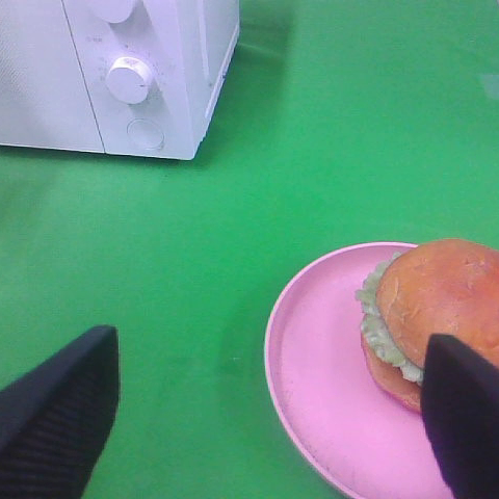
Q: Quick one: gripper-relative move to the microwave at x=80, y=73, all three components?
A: left: 163 mm, up: 37 mm, forward: 376 mm
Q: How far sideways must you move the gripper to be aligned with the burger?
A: right: 113 mm
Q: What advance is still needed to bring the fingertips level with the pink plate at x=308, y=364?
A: approximately 219 mm
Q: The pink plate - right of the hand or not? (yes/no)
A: yes
